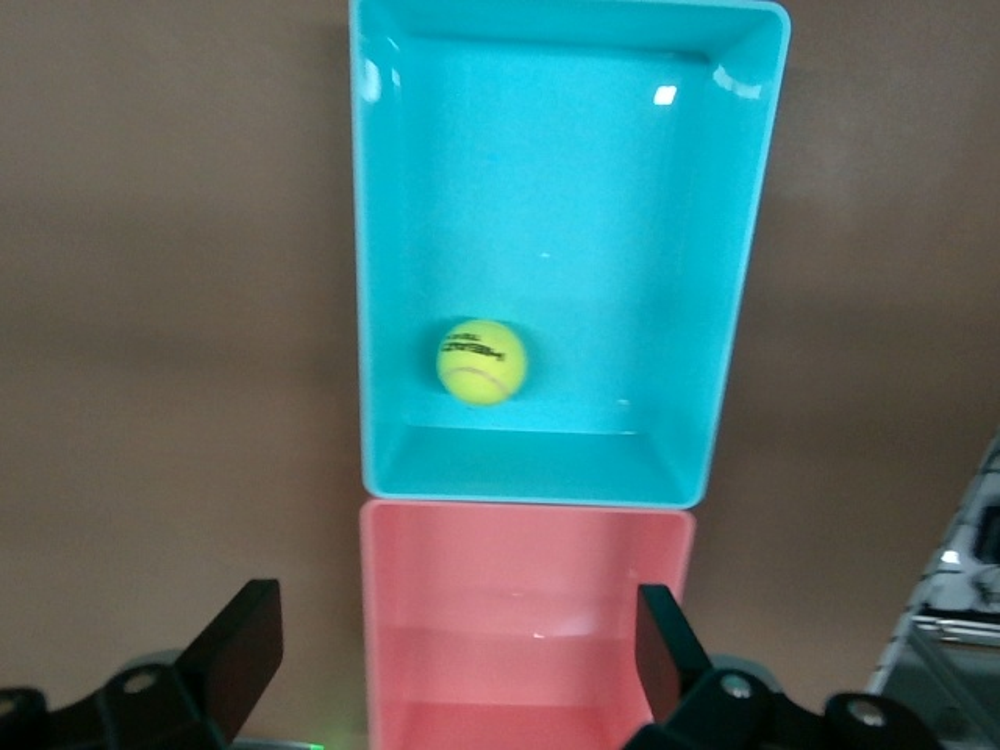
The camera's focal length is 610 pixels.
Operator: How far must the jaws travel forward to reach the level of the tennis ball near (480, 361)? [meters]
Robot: In the pointing direction, the distance still to close between the jaws and the tennis ball near (480, 361) is 0.268 meters.
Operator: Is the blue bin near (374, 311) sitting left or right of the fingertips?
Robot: In this image, the blue bin near (374, 311) sits on the gripper's left.
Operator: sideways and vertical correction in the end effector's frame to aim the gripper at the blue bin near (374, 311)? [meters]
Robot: To line the gripper up with the blue bin near (374, 311) in its own frame, it should move 0.067 meters left and 0.075 meters up.
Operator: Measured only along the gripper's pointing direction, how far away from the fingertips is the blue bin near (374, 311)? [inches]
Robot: Projected onto the approach axis, the distance from the fingertips to the blue bin near (374, 311) comes to 8.7 inches.
